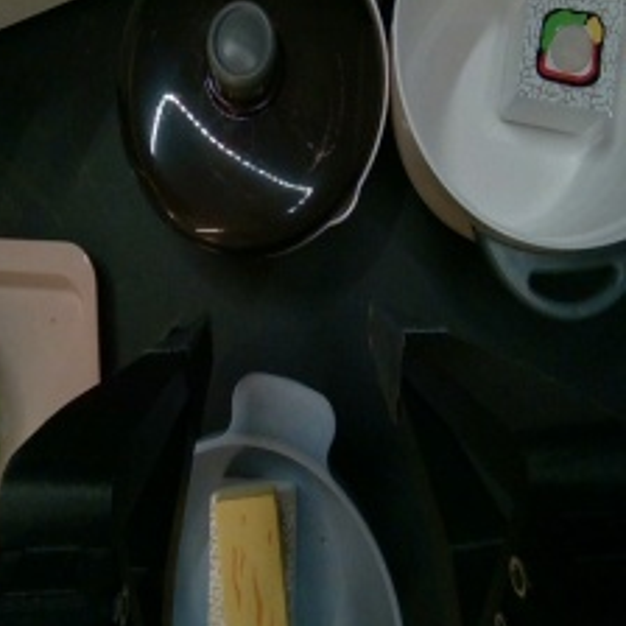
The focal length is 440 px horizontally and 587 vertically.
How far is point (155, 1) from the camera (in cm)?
19.2
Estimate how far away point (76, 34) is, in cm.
24.5
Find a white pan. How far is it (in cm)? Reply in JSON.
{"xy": [459, 104], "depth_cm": 20.5}
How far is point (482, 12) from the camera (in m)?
0.20
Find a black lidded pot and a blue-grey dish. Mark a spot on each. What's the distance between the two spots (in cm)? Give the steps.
Black lidded pot: pixel (252, 85), depth ≈ 16.8 cm
Blue-grey dish: pixel (331, 546), depth ≈ 19.8 cm
Gap in the image plane ≈ 15.1 cm
Depth gap = 19.8 - 16.8 = 3.0 cm
Distance = √(gap in the image plane² + depth gap²) = √(15.1² + 3.0²) = 15.4 cm
